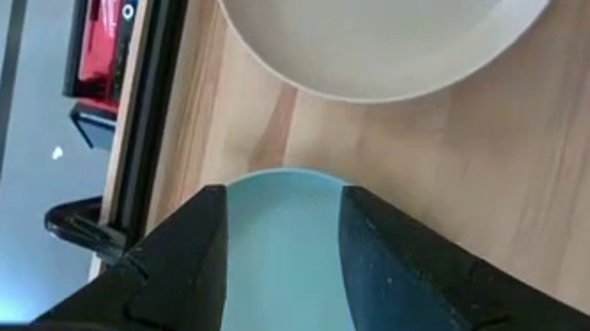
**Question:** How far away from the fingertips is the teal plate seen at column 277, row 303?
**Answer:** 27 cm

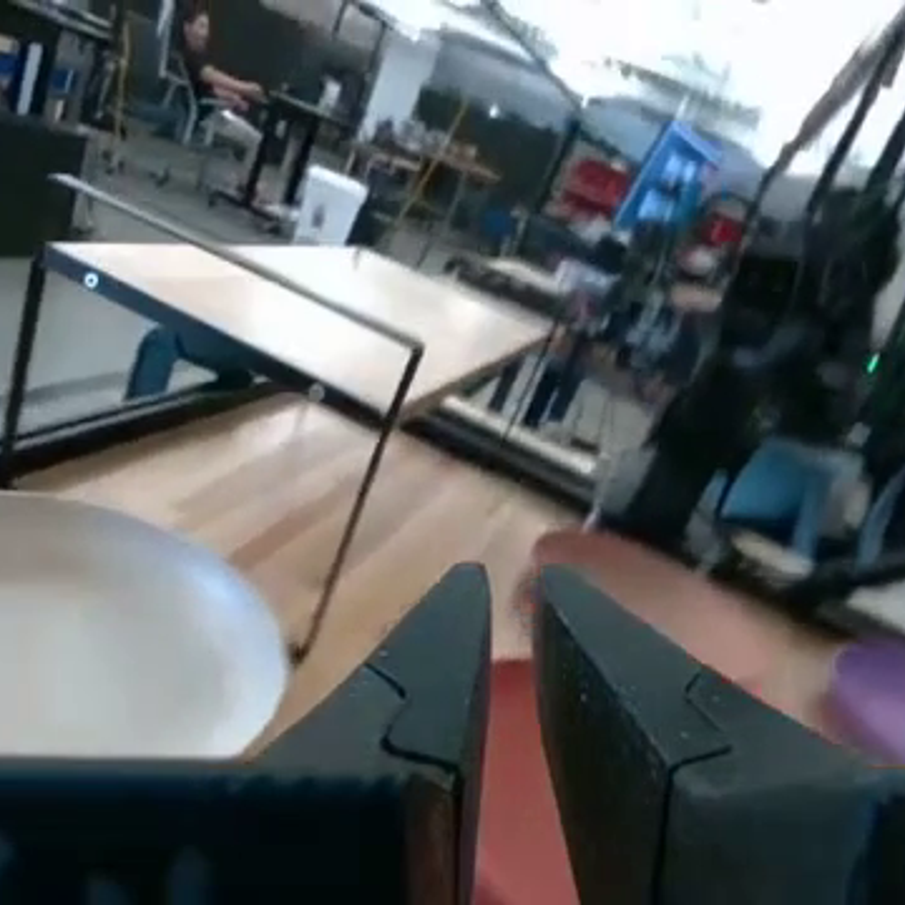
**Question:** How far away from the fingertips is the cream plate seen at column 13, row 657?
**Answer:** 32 cm

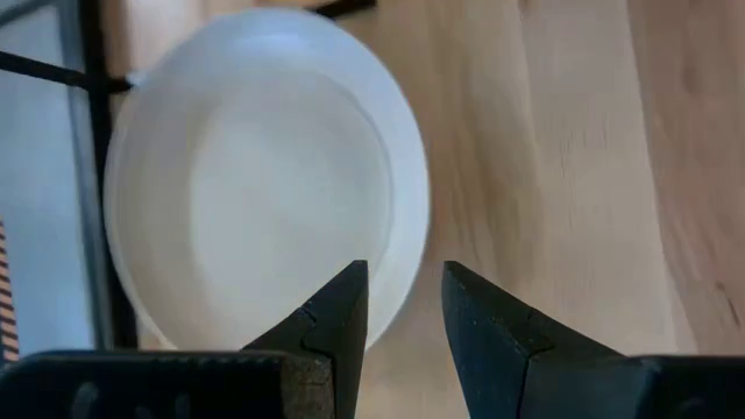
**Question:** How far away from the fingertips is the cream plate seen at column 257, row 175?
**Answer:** 15 cm

